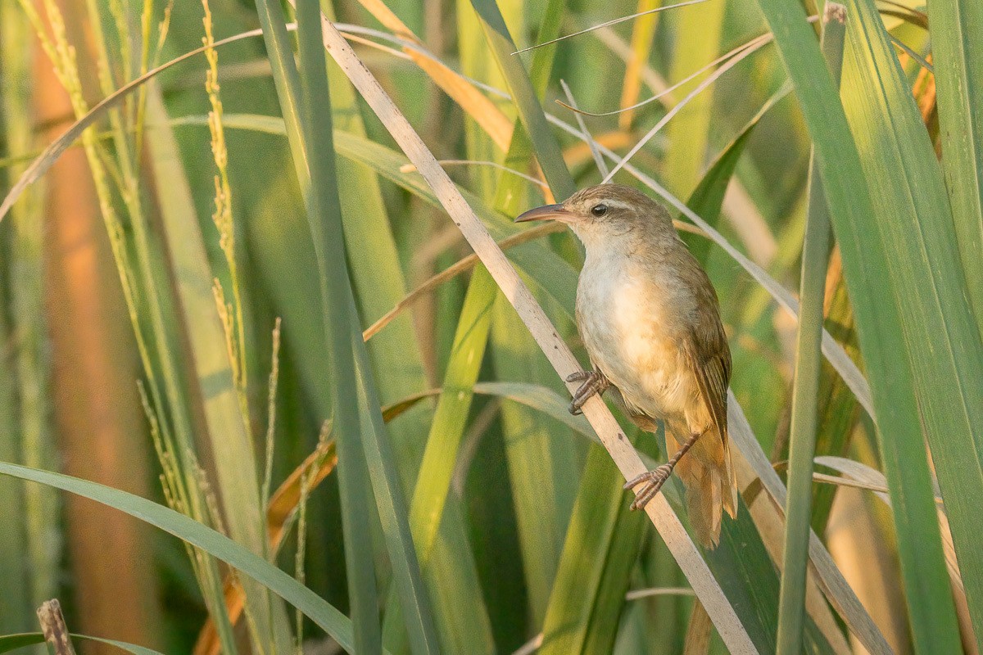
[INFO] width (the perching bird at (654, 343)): 6.7 centimeters
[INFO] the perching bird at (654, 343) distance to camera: 54.7 centimeters
